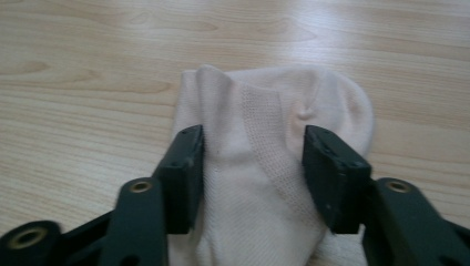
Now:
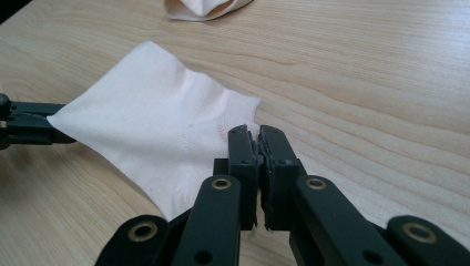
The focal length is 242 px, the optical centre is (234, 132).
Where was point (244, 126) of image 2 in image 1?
moved
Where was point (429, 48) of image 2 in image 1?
[103, 170]
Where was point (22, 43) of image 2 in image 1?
out of view
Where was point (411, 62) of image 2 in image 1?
[75, 198]
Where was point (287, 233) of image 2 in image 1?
on the gripper
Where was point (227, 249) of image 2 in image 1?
on the gripper
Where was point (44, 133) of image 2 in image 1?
moved
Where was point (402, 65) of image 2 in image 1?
[63, 205]
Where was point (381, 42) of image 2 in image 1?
[52, 163]
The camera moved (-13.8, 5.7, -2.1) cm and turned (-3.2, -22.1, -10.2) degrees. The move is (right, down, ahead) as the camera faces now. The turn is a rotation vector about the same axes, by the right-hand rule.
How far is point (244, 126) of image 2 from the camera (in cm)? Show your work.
Match in image 1: it moved, so can't triangulate
Estimated depth ≈ 10.6 cm
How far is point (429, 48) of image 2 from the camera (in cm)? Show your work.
Match in image 1: (103, 170)
Lens distortion: small
With the camera's turn undone = (103, 170) rotated by (3.2, 22.1, 10.2) degrees = (204, 139)
Disparity in x = 204 - 429 = -225 px
Pixels from centre = 204 - 234 = -30 px
Depth = (focal length · move right - pixels from centre · move ahead) / disparity = (242 · (-13.8) - (-30) · (-2.1)) / (-225) = (-3339.6 - 63) / (-225) = -3402.6 / (-225) = 15.1 cm
